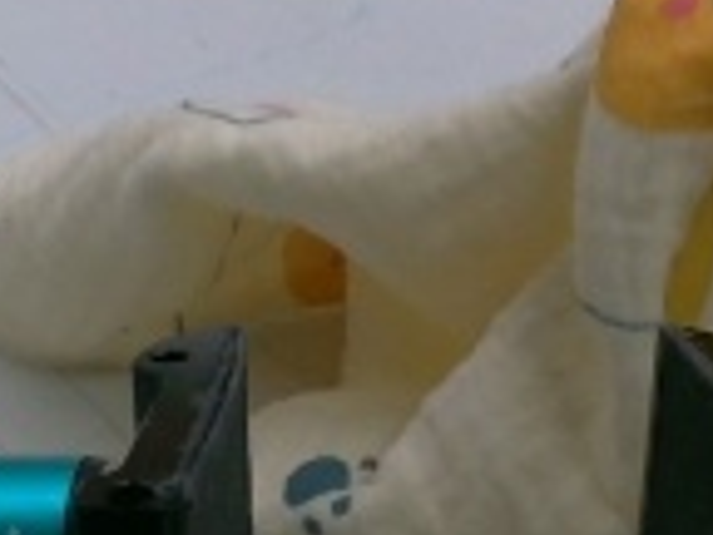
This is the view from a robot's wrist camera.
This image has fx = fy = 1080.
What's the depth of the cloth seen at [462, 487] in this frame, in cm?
13.8 centimeters.

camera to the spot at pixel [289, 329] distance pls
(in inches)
8.6 inches.

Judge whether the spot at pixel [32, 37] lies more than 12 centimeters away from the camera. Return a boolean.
True

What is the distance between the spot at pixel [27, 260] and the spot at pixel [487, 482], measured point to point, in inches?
4.0 inches.

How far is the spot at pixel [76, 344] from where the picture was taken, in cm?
20.4 centimeters.

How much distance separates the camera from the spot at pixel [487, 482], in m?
0.137 meters.

